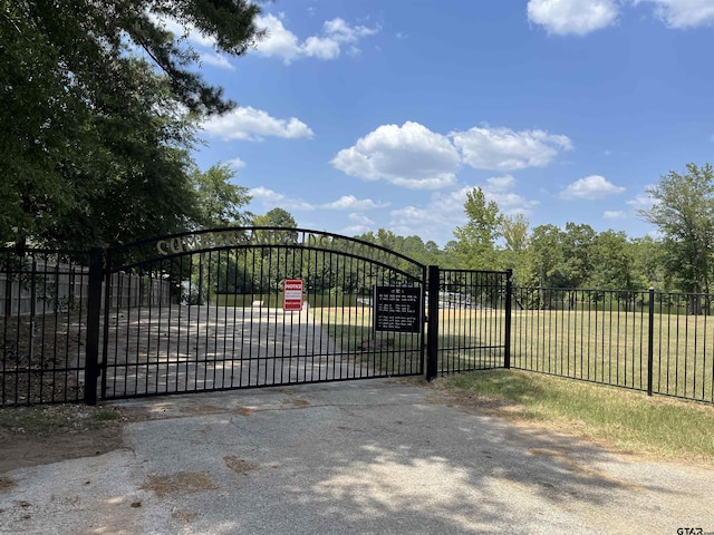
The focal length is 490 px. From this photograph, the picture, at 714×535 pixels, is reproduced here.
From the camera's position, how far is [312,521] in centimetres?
337

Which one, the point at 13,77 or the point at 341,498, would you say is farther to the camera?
the point at 13,77

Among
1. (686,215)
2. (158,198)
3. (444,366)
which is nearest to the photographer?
(444,366)

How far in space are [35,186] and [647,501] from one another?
701cm

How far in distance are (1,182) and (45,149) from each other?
91 centimetres

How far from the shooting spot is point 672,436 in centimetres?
549

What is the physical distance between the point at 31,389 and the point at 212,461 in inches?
156

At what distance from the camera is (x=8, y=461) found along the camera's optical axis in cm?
427

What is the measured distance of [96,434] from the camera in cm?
509

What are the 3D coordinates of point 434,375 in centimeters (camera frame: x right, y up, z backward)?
(133, -185, -836)

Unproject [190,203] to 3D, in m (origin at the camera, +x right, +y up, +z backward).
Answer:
(-6.77, 2.60, -19.73)

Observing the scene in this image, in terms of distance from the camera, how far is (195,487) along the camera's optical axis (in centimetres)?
383

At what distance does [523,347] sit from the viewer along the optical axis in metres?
14.2

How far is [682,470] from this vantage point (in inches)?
180

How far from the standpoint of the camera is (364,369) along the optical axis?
32.0ft

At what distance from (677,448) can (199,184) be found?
135 ft

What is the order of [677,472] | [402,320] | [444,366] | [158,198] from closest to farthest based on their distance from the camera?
1. [677,472]
2. [402,320]
3. [444,366]
4. [158,198]

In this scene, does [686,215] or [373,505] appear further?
[686,215]

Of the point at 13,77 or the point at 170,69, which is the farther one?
the point at 170,69

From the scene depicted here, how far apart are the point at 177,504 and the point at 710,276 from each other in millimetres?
56896

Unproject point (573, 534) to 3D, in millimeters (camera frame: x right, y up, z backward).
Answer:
(1469, -1809, -3293)

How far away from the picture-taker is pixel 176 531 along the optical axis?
315 centimetres

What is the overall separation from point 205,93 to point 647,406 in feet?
33.5
